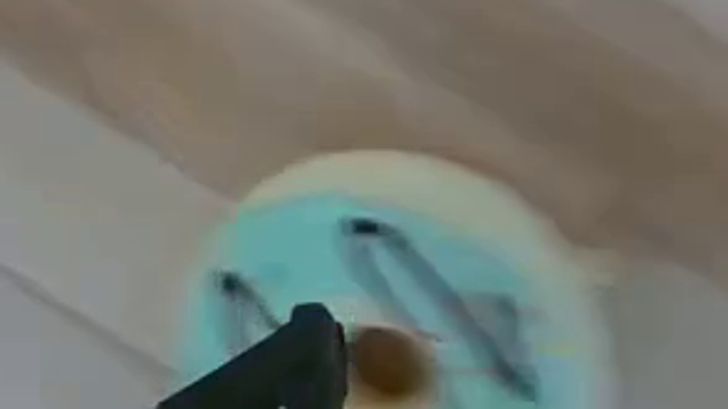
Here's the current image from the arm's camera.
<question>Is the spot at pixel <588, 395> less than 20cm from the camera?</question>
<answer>yes</answer>
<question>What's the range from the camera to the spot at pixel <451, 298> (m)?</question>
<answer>~0.13m</answer>
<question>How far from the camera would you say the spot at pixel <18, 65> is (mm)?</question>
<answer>~182mm</answer>
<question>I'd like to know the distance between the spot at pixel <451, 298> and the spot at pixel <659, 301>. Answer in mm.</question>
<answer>~48mm</answer>
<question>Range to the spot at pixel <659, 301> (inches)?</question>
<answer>~6in</answer>
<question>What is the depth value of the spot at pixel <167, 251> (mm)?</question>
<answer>~182mm</answer>
